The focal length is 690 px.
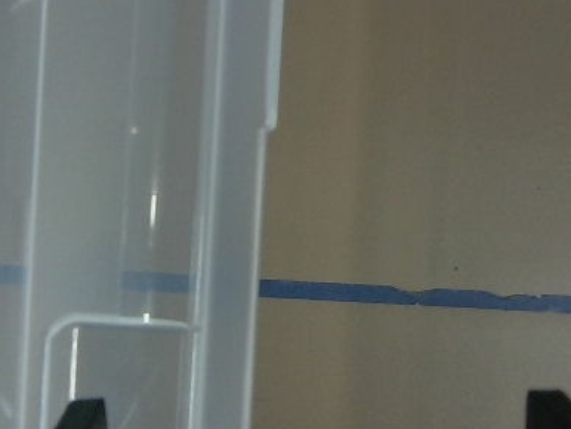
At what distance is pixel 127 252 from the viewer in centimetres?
36.0

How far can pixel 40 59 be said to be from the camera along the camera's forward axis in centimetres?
34.6

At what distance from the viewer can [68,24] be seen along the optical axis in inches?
13.62

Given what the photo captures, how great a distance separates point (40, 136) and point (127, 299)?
96 mm

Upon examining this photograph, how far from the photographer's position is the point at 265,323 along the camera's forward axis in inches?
14.70

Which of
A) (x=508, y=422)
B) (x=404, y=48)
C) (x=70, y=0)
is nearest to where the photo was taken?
(x=70, y=0)

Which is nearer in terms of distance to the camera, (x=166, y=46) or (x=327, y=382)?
(x=166, y=46)

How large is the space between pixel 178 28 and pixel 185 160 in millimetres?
69

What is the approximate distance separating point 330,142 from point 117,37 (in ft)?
0.410

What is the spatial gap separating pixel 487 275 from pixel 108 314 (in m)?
0.206

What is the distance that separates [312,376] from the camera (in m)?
0.379

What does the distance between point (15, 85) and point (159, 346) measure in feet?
0.510

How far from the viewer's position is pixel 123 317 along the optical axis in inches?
14.30

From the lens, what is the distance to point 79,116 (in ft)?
1.151

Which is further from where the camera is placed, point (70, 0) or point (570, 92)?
point (570, 92)

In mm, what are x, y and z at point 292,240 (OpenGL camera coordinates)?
(3, -14, -371)

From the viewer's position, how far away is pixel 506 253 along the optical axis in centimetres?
38.6

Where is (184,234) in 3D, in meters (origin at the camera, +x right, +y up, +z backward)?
(-0.054, -0.010, -0.363)

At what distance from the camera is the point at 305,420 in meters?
0.381

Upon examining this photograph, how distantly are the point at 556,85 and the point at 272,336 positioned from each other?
208mm

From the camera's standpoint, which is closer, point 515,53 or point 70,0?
point 70,0

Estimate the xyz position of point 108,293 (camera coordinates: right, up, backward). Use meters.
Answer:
(-0.092, -0.041, -0.361)

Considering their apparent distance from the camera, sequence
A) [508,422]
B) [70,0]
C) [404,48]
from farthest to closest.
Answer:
[508,422] > [404,48] > [70,0]
